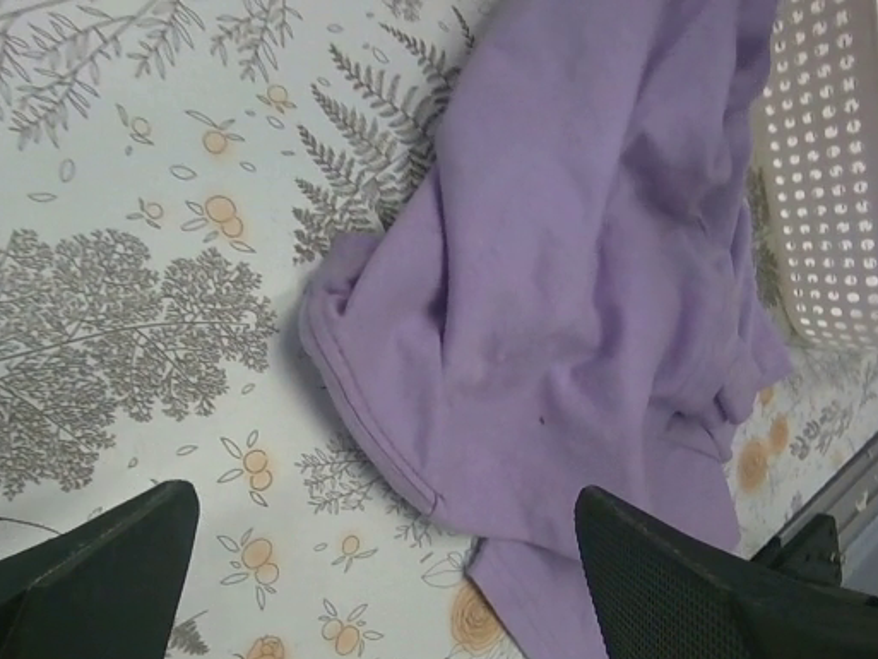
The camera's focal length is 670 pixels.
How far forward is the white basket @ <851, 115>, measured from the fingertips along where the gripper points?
Roughly 11.5 in.
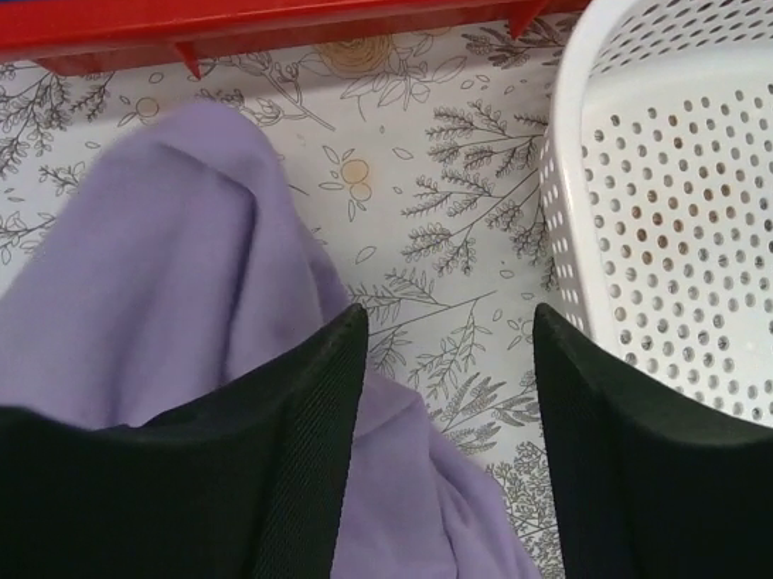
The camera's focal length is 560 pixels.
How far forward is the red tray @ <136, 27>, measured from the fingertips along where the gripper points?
Roughly 3.1 in.
